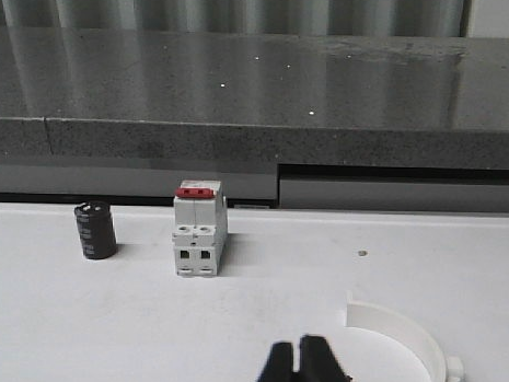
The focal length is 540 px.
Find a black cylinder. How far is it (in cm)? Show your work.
Location: (94, 231)
Edges: (90, 202), (101, 260)
Apparent size = sqrt((101 - 90)^2 + (260 - 202)^2) = 59 px
Real size: about 5.3 cm
Distance from the camera = focal length * real size / apparent size = 540 * 5.3 / 59 = 48.5 cm
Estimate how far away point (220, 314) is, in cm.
42.3
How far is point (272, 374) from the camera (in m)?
0.097
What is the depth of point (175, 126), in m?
0.535
